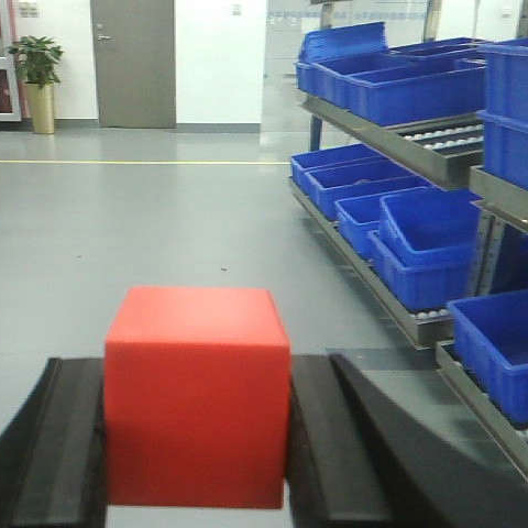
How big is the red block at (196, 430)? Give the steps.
Actual size ≈ 4.2 cm
Endpoints: (195, 507), (198, 288)
Size in pixels = √((198 - 195)² + (507 - 288)²) = 219 px
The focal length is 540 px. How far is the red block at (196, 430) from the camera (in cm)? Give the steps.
Distance from the camera = focal length × actual size / size in pixels = 540 × 4.2 / 219 = 10.4 cm
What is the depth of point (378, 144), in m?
2.002
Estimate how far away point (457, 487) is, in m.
0.070
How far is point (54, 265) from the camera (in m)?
2.572
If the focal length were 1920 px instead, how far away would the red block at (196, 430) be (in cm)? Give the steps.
Distance from the camera = focal length × actual size / size in pixels = 1920 × 4.2 / 219 = 36.8 cm
